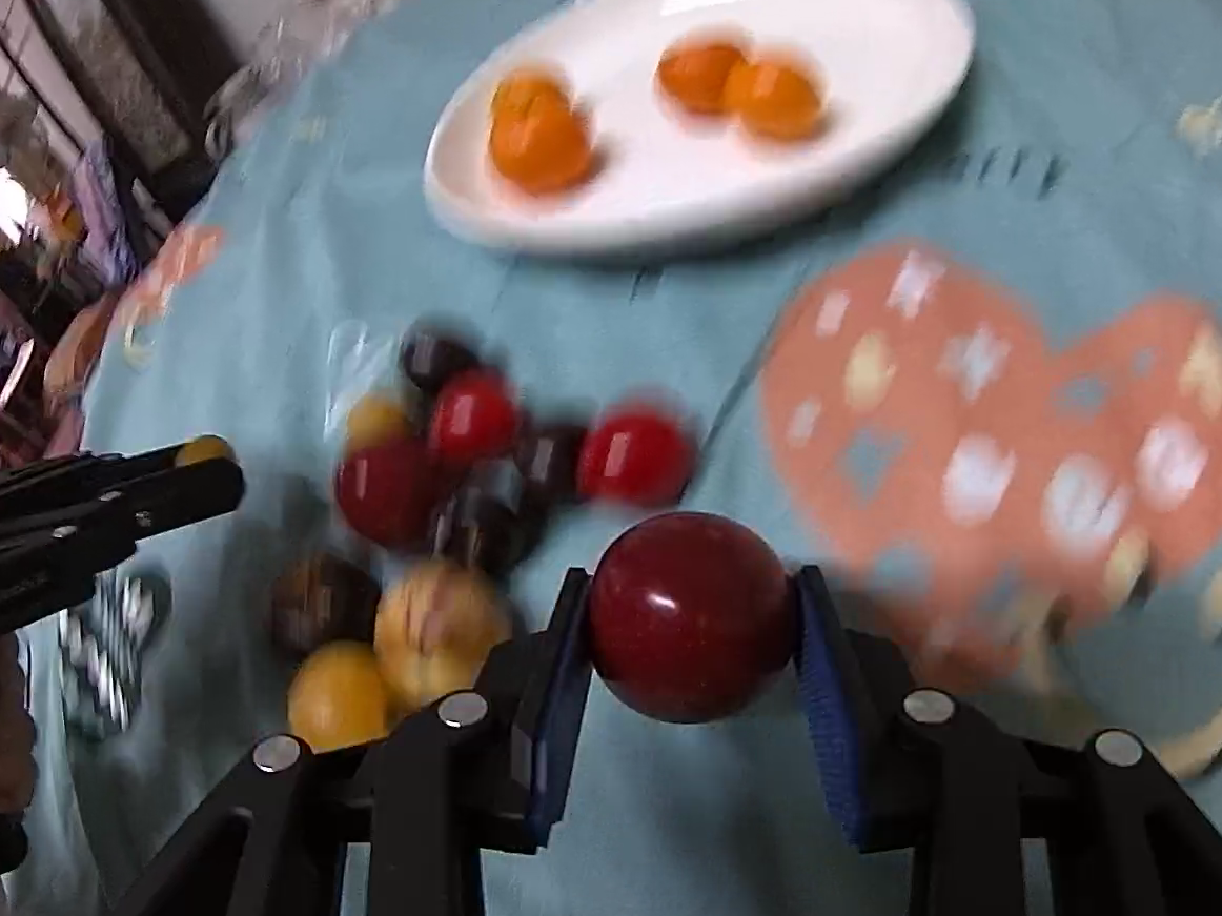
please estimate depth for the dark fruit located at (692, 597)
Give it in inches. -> Its depth is about 3.9 inches.
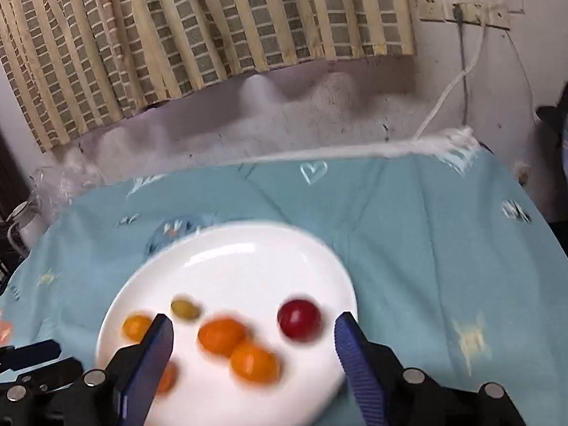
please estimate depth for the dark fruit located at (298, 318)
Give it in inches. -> Its depth is about 8.9 inches.
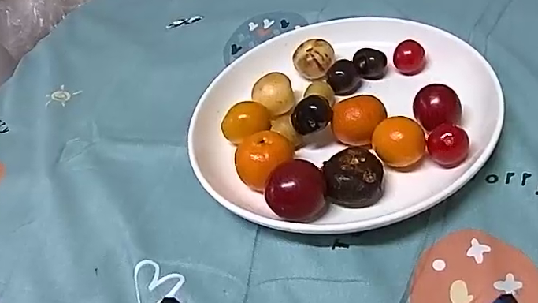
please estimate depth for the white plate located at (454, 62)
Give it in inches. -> Its depth is about 16.4 inches.
